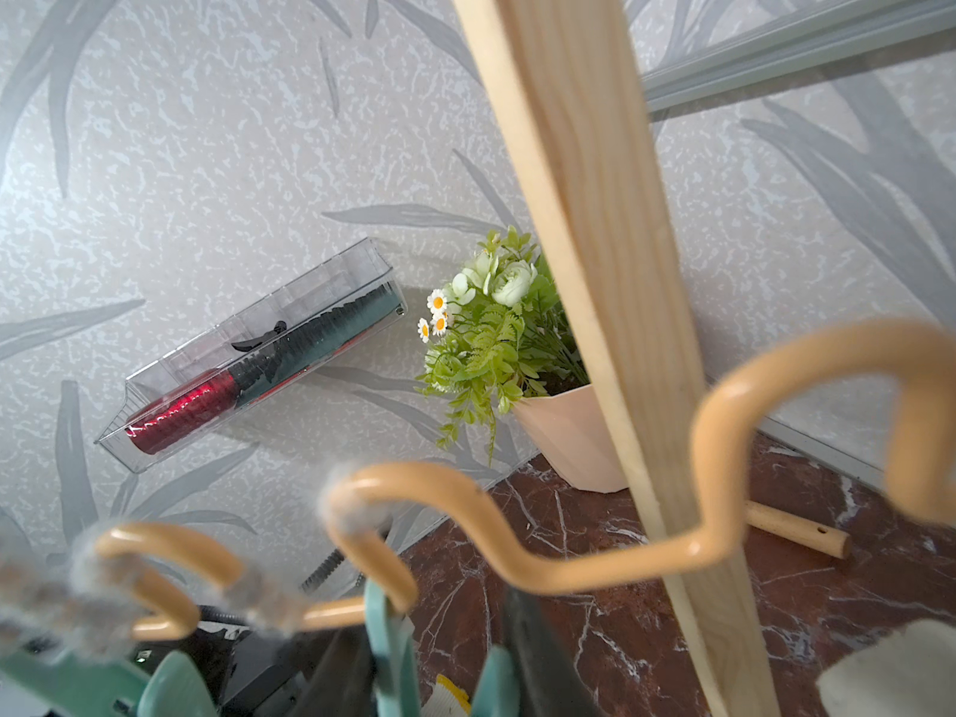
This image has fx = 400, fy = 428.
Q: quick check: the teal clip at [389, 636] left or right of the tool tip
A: left
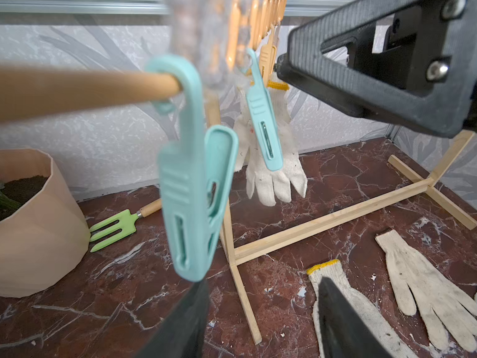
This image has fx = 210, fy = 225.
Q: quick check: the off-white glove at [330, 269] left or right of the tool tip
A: right
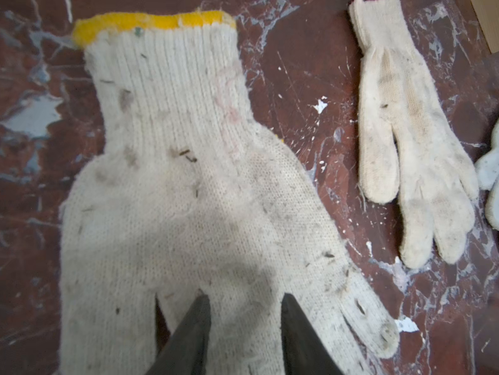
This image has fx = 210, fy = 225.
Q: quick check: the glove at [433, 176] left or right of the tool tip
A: right
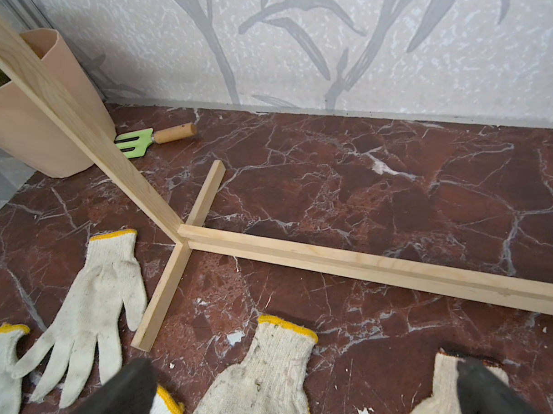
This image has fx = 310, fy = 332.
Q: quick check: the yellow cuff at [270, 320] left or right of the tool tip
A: left
